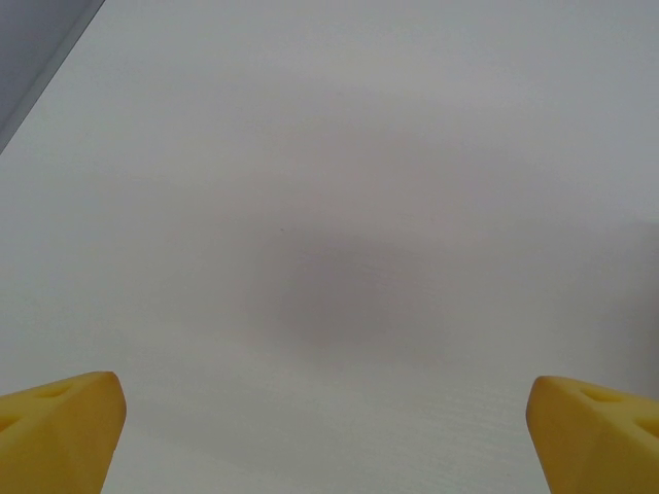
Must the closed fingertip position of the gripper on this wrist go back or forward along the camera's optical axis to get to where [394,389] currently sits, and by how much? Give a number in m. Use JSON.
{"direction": "forward", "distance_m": 0.128}

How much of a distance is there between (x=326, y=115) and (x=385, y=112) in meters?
0.042

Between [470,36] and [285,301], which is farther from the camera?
[470,36]

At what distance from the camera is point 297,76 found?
305 mm

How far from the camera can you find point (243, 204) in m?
0.269

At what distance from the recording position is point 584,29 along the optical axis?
0.304m

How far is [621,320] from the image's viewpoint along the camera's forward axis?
0.744 ft

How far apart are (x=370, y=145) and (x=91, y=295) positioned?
20.7 centimetres

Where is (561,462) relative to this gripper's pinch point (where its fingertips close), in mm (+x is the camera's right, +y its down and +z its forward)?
(47, 10, -11)

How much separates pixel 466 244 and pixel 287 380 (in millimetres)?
135

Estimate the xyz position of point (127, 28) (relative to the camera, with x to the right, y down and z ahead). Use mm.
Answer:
(-167, -184, 336)

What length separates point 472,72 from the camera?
0.296 meters

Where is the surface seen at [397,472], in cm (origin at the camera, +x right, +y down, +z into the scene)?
(3.7, 11.6, 20.6)

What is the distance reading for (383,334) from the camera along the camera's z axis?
0.232 meters

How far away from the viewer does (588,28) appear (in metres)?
0.304

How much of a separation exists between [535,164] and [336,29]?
0.185m

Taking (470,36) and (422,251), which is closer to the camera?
(422,251)

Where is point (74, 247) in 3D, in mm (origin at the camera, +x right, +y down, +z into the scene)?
(-167, 0, 265)

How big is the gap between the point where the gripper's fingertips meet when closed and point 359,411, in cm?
13.7

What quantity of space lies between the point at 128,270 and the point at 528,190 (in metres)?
0.262

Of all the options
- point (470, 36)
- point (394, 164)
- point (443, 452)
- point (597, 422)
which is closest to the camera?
point (597, 422)

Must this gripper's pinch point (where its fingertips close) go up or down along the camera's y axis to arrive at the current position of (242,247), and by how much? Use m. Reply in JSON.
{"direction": "up", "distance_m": 0.034}

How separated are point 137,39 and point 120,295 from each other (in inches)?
8.60

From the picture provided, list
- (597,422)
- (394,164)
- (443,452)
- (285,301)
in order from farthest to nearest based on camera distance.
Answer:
(394,164) → (285,301) → (443,452) → (597,422)

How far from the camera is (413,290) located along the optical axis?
0.241 meters

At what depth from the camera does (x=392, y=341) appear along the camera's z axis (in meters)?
0.231

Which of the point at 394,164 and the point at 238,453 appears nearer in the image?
the point at 238,453
